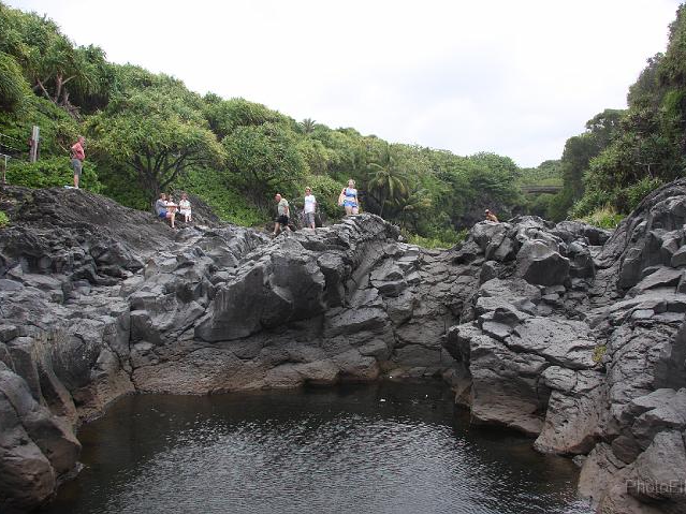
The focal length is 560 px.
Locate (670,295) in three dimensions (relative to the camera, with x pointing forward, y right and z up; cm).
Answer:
(1521, 904, -107)

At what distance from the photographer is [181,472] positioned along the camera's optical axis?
13.1m

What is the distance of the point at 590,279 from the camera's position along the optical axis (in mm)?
20254

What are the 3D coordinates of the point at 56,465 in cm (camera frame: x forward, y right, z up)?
(1247, -629, -458)

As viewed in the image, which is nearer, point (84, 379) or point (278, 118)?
point (84, 379)

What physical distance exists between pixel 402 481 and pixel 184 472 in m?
5.05

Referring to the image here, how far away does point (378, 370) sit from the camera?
71.8 feet

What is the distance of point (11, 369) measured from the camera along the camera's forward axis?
42.9 ft

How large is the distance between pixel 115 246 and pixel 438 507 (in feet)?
58.7

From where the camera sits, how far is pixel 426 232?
58.1 m

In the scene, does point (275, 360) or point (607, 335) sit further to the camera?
point (275, 360)

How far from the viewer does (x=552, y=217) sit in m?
57.0

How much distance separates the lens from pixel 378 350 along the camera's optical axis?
22034mm

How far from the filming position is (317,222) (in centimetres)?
4219

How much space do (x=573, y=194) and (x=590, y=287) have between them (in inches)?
1448

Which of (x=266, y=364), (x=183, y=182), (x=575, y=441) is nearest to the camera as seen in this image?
(x=575, y=441)

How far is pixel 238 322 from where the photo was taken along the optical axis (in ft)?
67.8

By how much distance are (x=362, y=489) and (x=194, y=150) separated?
94.7 feet

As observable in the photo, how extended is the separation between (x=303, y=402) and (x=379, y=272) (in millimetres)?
8077

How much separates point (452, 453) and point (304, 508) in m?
4.69

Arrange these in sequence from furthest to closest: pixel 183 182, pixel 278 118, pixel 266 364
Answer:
1. pixel 278 118
2. pixel 183 182
3. pixel 266 364

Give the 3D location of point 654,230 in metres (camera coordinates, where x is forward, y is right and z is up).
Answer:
(18.31, 10.34, 0.89)

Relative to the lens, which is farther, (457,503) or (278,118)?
(278,118)
